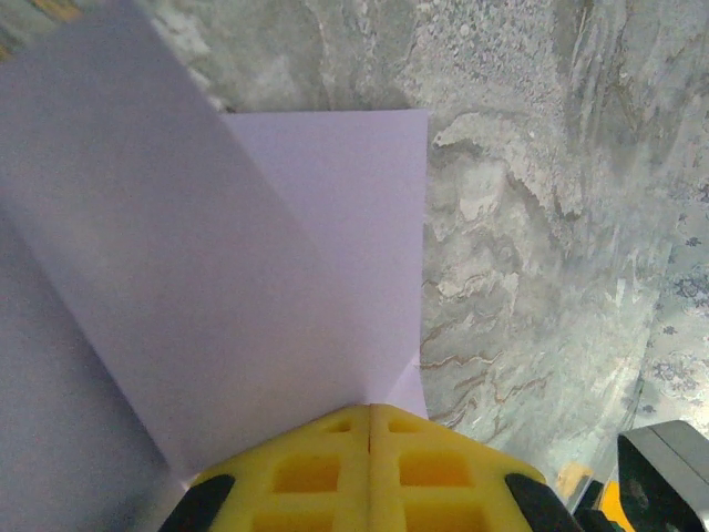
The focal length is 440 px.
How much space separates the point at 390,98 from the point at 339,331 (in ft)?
0.14

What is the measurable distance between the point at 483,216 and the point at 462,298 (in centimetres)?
2.3

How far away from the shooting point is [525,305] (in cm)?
15.9

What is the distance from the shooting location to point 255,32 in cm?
5.7

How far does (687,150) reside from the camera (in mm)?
386

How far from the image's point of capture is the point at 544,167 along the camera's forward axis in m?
0.14

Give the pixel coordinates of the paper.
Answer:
(223,267)

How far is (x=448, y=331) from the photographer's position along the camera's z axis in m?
0.12

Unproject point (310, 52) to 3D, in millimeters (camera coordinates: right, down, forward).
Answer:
(-7, -32, 64)

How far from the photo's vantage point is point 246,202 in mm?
61

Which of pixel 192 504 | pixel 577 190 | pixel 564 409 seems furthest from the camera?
pixel 564 409

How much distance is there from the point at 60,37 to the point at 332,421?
0.227 ft

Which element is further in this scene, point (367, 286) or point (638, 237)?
point (638, 237)

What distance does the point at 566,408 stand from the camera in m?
0.25

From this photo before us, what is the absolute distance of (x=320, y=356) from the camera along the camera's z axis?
0.08 m

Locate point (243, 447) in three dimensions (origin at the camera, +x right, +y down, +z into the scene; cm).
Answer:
(-1.9, 3.0, 7.1)

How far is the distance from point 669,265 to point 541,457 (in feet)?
1.42
